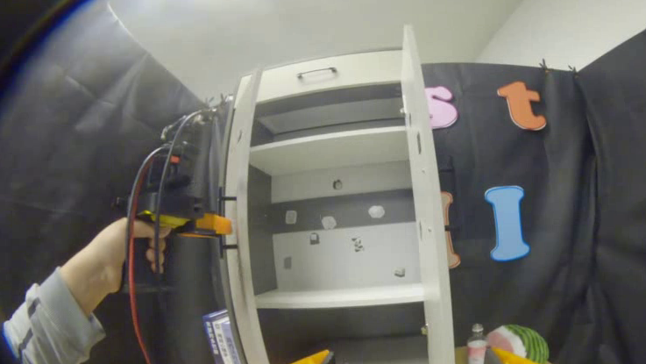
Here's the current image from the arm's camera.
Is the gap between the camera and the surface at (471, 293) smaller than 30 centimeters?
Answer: no
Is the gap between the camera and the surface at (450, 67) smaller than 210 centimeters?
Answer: yes
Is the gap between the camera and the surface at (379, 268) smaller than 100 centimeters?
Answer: yes
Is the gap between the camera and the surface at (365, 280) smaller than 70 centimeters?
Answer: no
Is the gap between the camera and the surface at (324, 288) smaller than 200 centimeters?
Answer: yes
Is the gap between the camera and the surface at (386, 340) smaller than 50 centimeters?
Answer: no
